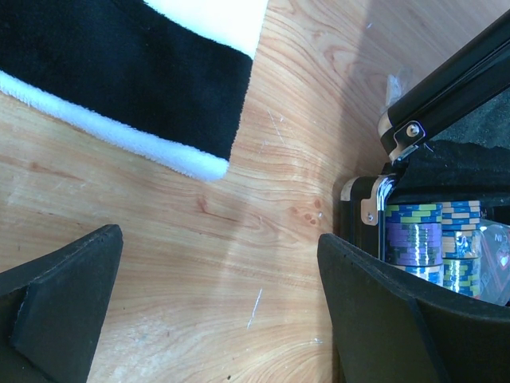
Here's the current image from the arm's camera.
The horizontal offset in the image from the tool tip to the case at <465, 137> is 6 in right.
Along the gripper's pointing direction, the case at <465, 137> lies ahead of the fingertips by 3 in.
